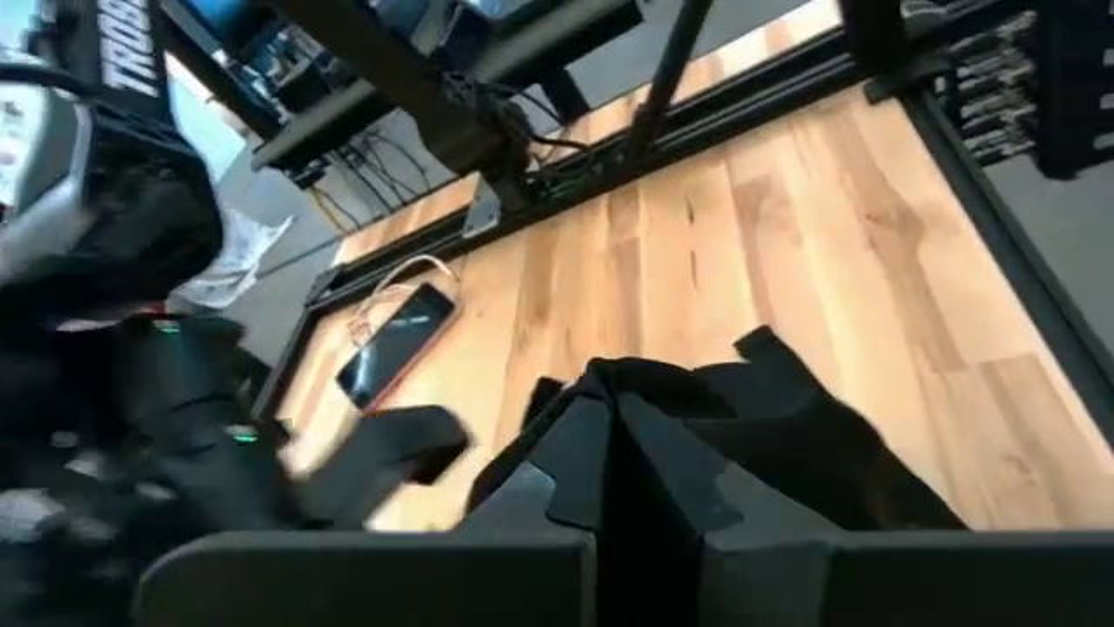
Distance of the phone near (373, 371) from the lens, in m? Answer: Depth: 0.603 m.
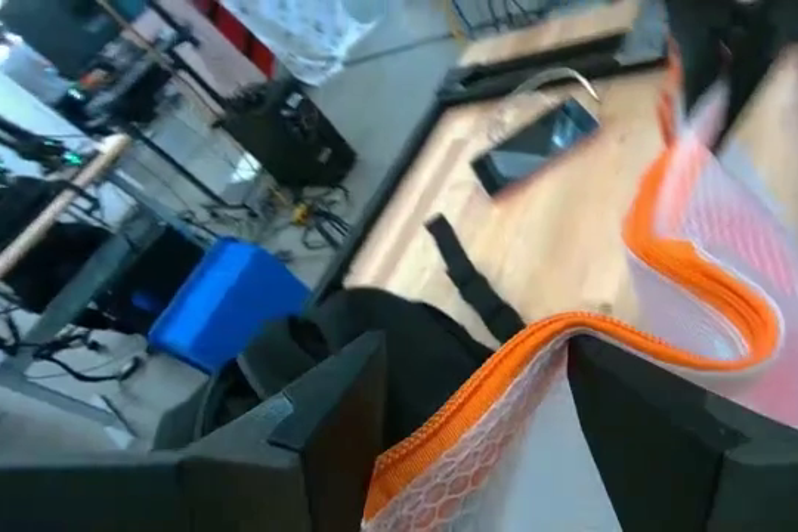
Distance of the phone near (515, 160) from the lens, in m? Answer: Depth: 0.572 m.
